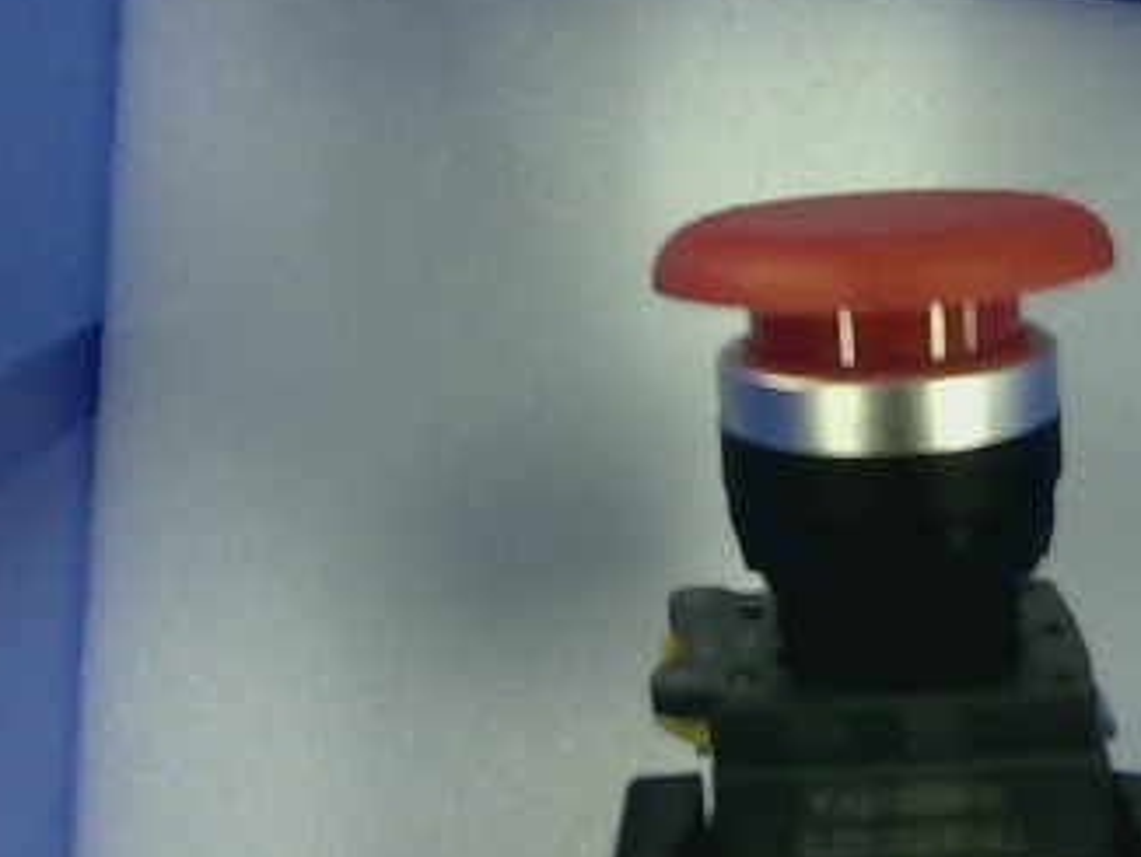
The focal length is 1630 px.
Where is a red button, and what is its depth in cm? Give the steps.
Position in the image: (883, 281)
Endpoints: (674, 295), (1100, 270)
Size in the image = √((1100 - 674)² + (295 - 270)²) = 427 px
Real size ≈ 3.6 cm
Distance from the camera = focal length · real size / size in the image = 1630 · 3.6 / 427 = 13.7 cm
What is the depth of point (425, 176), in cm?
19.2
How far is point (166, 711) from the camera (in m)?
0.199
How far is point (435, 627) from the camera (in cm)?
20.1
